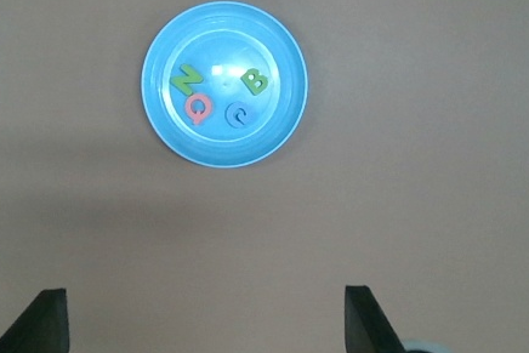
### Depth of the blue plate from the viewer?
It's 22.5 inches away.

### From this photo, how wide is the blue plate?
The blue plate: about 7.8 inches.

